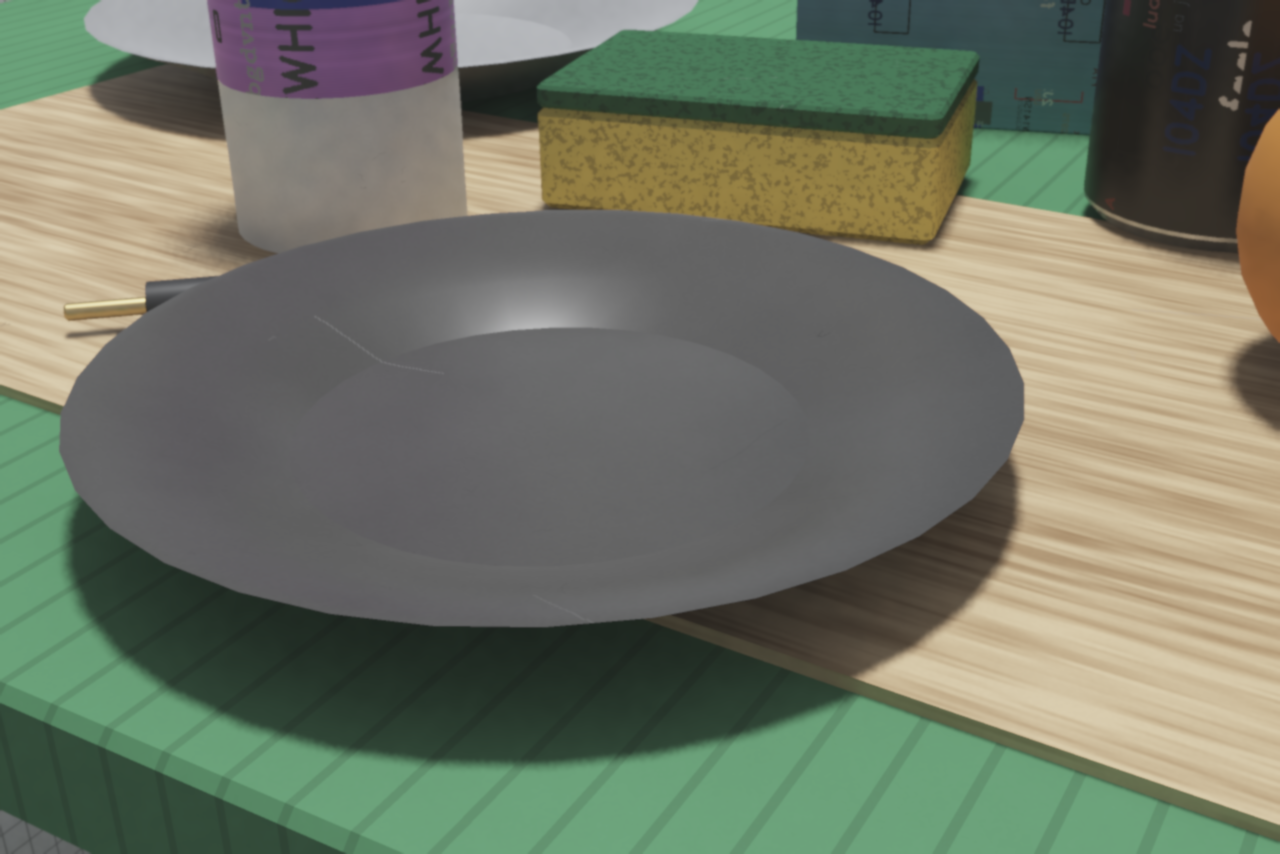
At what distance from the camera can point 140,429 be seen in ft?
0.886

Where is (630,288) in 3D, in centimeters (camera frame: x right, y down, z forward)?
(-0.2, -3.0, 33.9)

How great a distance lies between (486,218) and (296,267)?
0.047 m

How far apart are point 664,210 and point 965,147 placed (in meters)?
0.086

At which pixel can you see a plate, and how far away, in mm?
(541, 418), 294 mm

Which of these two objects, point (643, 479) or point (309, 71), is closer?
point (643, 479)

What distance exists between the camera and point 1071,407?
30.5 cm

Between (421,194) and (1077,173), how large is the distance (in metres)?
0.190

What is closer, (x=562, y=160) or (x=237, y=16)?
(x=237, y=16)

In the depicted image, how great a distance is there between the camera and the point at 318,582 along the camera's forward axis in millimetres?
223

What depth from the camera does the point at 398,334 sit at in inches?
12.82

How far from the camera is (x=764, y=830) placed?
202mm

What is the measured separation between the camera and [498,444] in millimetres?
285

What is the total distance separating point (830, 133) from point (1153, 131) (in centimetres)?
7.7

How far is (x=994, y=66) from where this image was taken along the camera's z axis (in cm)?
47.5

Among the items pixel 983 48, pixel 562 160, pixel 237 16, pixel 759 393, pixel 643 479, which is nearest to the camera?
pixel 643 479

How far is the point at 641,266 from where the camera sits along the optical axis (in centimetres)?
34.3

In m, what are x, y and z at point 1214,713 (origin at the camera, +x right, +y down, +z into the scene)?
(0.081, 0.040, 0.218)
